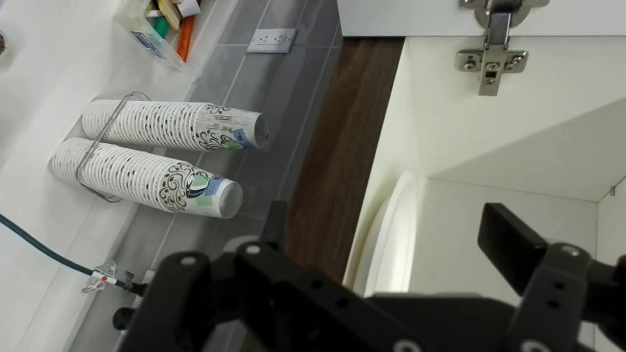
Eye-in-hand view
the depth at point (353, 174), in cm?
27.0 centimeters

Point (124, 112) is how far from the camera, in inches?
27.3 inches

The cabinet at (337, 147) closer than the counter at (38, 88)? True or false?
True

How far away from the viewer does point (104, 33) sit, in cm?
74.5 centimeters

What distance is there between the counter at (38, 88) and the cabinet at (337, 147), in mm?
648 millimeters

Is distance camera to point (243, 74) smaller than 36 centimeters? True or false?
False

